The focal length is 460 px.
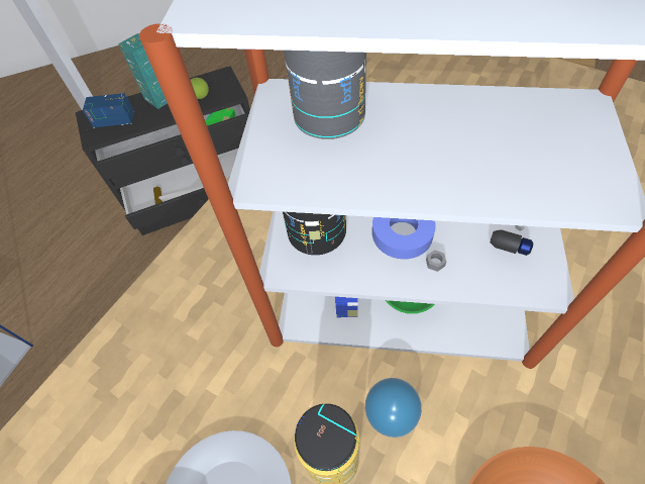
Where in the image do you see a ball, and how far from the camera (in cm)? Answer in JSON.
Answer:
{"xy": [393, 407], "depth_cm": 50.4}

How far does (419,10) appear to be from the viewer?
253 mm

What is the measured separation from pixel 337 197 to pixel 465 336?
336 millimetres

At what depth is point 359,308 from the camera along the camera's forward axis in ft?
2.090

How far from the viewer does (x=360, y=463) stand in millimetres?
534

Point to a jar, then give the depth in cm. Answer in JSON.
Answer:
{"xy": [328, 445], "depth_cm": 41.2}

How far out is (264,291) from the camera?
1.651ft

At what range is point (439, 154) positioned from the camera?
1.285 feet

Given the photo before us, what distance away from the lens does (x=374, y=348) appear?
60.9 cm

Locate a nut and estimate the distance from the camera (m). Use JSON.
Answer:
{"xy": [436, 256], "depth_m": 0.500}

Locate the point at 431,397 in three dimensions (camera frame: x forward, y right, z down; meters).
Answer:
(0.571, 0.139, 0.197)

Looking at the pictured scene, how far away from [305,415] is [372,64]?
762 mm

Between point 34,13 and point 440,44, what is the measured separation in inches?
83.50

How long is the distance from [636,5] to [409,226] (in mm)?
315

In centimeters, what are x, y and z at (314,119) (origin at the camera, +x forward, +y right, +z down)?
(38.9, -0.7, -10.4)

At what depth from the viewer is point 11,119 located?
2307 mm

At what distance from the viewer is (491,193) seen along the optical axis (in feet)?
1.195
